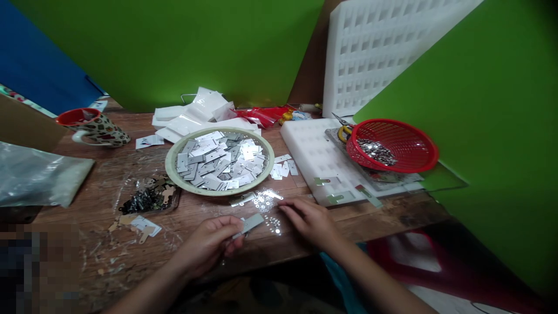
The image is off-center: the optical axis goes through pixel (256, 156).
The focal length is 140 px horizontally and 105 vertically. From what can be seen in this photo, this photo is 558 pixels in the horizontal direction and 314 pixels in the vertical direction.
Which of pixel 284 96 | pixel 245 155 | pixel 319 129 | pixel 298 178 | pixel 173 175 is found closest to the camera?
pixel 173 175

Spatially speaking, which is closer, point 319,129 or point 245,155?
point 245,155

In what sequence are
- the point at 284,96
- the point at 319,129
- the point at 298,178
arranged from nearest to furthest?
the point at 298,178, the point at 319,129, the point at 284,96

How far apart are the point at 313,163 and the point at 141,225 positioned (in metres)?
0.43

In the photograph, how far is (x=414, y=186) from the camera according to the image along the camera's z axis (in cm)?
33.1

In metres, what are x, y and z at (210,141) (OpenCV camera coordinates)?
(-0.114, -0.049, 0.342)

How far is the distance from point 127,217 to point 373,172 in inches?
22.48

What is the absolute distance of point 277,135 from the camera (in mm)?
485

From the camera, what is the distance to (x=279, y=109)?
579 mm

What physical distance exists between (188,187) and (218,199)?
105 millimetres

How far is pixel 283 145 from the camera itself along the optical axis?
459mm

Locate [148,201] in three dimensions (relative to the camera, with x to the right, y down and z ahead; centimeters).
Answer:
(-22.7, 12.7, 28.9)

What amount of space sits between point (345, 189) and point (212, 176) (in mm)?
294

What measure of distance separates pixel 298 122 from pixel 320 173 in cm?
24.1

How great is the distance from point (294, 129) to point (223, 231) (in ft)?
1.26

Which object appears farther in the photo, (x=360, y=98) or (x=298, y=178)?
(x=360, y=98)

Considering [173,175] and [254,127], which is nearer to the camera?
[173,175]

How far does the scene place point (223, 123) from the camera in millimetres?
434

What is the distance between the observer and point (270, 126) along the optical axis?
0.50 metres

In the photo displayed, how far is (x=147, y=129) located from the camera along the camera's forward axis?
1.511 feet

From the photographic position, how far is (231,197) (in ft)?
1.10

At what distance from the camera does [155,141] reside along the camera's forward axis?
418 mm

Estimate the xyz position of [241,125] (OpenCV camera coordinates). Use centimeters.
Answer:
(-4.4, -12.7, 43.2)
